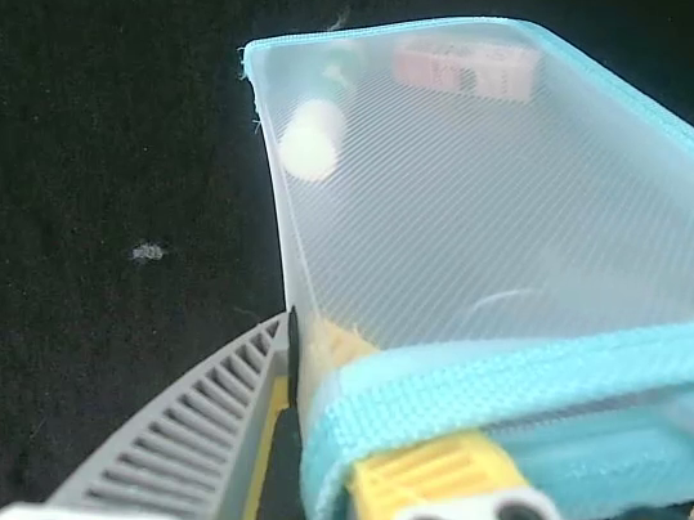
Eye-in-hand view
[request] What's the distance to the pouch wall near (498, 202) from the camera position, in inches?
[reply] 8.0 in.
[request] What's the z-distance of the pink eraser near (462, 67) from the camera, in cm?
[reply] 25.6 cm.
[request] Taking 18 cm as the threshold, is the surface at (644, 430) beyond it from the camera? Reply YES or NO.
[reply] NO.
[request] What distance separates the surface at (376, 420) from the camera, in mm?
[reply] 93 mm.
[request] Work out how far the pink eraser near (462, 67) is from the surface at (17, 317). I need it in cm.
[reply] 23.2 cm.
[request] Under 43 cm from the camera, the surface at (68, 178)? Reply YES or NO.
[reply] YES.
